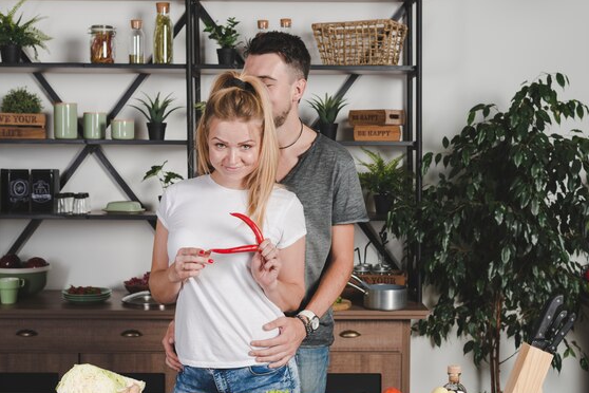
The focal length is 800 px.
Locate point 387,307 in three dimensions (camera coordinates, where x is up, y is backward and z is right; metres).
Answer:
(-0.50, -3.57, 0.42)

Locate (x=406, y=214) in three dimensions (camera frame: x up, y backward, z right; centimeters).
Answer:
(-8, -359, 50)

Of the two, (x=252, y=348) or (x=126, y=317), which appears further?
(x=126, y=317)

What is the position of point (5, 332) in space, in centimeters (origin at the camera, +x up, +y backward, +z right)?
(-61, -360, -130)

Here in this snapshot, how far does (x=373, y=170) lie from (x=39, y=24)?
182 cm

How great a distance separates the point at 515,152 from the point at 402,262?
88 centimetres

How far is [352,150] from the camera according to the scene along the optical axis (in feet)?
13.4

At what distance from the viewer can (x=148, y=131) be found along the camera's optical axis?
12.9ft

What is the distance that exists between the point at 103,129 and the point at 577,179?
87.9 inches

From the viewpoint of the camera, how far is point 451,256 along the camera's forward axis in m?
3.66

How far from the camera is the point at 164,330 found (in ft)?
11.7

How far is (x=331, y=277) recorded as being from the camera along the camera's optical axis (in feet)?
7.61

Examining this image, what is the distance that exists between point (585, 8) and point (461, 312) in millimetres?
1664

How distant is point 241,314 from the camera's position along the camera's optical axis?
1.92 meters

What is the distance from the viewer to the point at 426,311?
3.56 meters

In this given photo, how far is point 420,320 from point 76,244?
1772 mm

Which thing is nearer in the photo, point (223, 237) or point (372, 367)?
point (223, 237)

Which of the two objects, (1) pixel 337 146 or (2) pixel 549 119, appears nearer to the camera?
(1) pixel 337 146

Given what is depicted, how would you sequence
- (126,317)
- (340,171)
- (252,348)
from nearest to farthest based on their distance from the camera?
(252,348), (340,171), (126,317)

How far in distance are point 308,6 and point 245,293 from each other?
7.89 ft

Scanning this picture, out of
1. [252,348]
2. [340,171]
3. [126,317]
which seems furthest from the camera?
[126,317]

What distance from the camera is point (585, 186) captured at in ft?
12.3

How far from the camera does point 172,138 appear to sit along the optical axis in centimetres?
408
